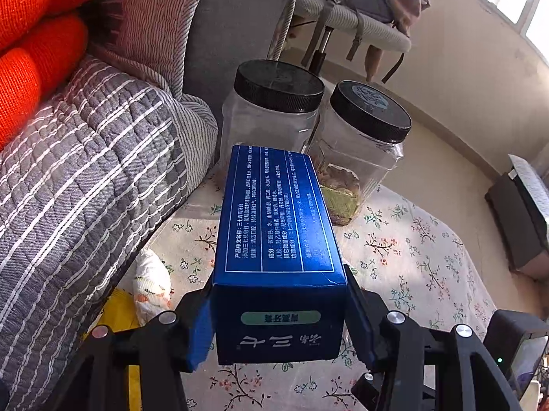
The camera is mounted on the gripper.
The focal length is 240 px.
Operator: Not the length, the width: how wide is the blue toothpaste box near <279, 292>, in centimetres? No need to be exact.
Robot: 6 cm
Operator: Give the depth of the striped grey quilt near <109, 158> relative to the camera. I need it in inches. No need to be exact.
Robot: 6 in
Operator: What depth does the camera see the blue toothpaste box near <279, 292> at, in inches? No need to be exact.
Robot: 4 in
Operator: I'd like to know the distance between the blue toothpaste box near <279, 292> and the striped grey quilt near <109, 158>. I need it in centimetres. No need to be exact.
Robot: 17 cm
